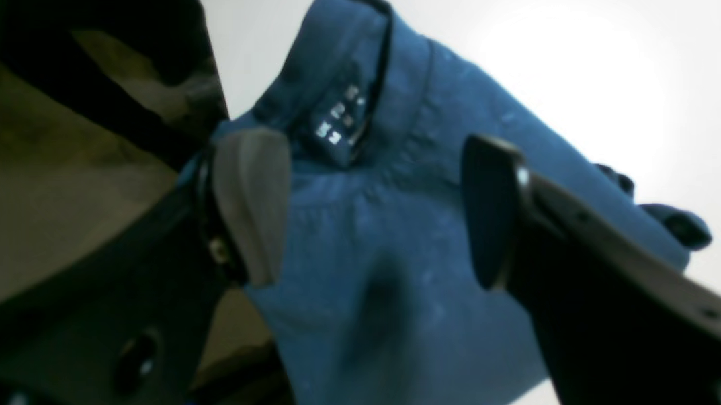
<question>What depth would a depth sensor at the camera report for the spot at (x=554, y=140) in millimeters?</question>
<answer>162</answer>
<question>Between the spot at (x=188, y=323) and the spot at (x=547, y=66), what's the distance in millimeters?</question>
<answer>228</answer>
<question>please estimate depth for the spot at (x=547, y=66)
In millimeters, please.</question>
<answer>214</answer>
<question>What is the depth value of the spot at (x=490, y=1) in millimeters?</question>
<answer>227</answer>
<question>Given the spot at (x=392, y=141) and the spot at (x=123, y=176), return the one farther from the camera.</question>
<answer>spot at (x=123, y=176)</answer>
